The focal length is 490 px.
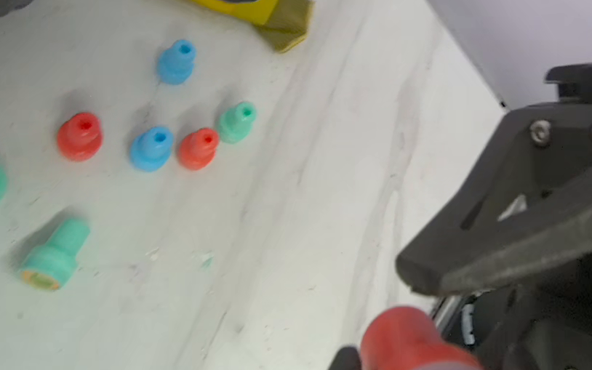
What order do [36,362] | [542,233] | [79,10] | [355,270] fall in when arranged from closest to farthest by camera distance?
[542,233] < [36,362] < [79,10] < [355,270]

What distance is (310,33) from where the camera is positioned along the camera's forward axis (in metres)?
0.517

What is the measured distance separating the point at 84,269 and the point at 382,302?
23.6cm

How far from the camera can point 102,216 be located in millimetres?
406

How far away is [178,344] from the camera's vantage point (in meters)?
0.406

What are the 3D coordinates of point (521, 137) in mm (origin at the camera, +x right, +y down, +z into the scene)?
(65, -12, 131)

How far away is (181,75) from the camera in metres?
0.436

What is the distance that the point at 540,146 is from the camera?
0.128 metres

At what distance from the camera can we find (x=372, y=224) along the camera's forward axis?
490 millimetres

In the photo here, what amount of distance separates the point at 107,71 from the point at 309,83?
0.559ft

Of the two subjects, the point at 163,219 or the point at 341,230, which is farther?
the point at 341,230

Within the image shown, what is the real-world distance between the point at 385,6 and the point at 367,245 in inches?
10.84

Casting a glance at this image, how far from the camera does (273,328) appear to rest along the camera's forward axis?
43.2 centimetres

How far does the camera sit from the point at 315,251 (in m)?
0.461

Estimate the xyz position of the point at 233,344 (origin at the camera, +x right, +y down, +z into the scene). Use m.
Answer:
(-0.038, 0.108, 0.419)

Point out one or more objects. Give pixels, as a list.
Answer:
- red stamp (403, 339)

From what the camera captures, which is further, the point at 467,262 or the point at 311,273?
the point at 311,273
